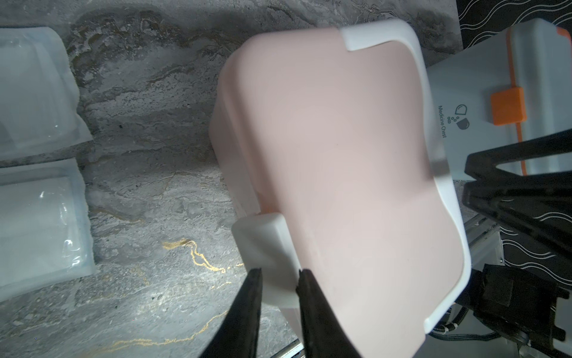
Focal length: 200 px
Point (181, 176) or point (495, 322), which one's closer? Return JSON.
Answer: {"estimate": "point (181, 176)"}
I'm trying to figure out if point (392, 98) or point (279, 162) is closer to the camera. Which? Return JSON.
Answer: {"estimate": "point (279, 162)"}
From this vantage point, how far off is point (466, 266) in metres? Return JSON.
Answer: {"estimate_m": 0.166}
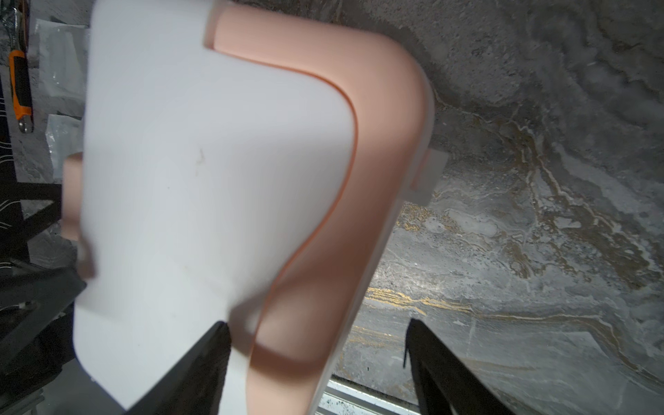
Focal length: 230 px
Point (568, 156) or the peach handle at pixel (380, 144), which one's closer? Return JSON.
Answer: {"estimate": "peach handle at pixel (380, 144)"}
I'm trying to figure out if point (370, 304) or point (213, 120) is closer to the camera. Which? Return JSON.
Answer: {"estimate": "point (213, 120)"}
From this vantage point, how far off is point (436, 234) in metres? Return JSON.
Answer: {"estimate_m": 0.211}
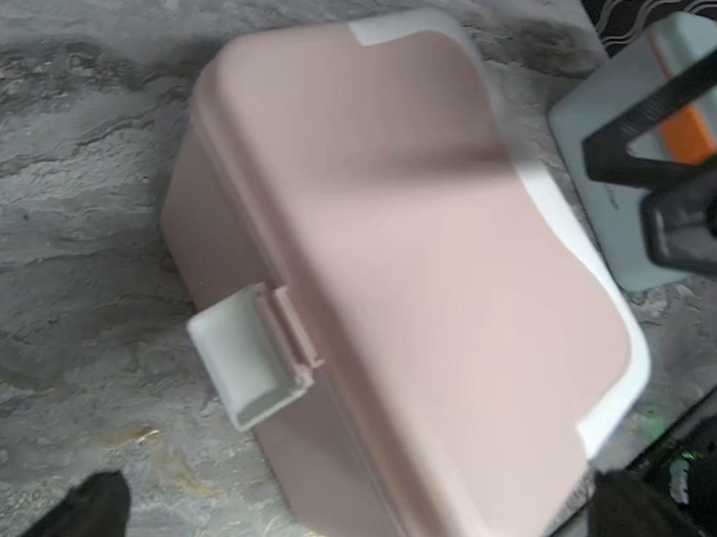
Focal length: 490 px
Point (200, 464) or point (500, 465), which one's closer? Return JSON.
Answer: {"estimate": "point (500, 465)"}
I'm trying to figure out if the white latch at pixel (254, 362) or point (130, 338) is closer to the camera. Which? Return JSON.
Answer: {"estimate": "white latch at pixel (254, 362)"}
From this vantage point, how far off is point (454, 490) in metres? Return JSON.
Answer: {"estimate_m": 0.172}
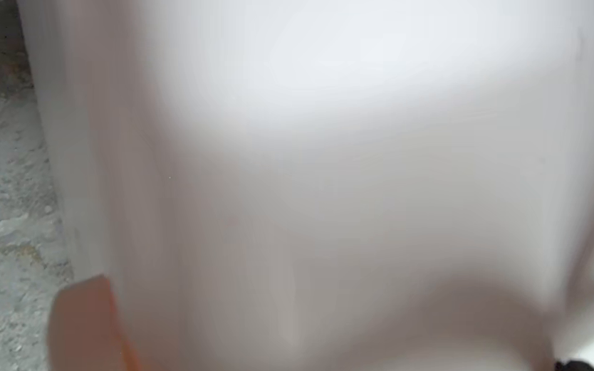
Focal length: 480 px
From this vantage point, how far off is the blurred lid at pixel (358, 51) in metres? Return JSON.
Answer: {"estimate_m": 0.059}
